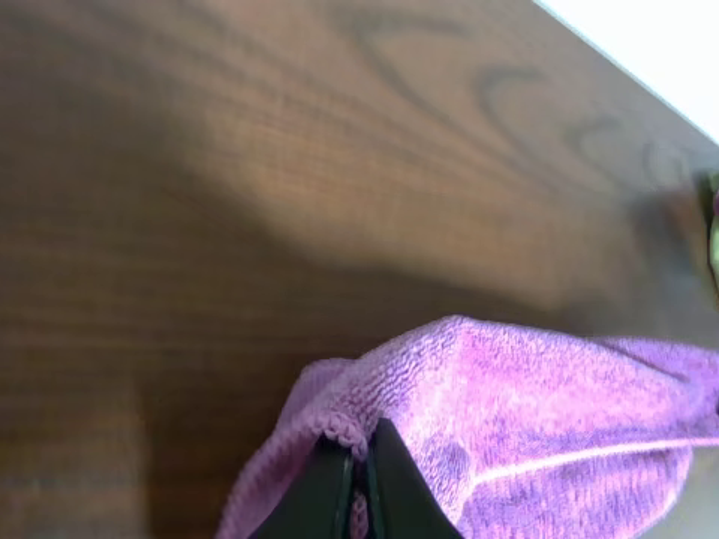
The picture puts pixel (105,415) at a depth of 5 in.
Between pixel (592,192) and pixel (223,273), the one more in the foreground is pixel (223,273).
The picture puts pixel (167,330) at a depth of 5 in.
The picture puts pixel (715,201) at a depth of 20 in.
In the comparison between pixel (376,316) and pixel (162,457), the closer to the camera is pixel (162,457).
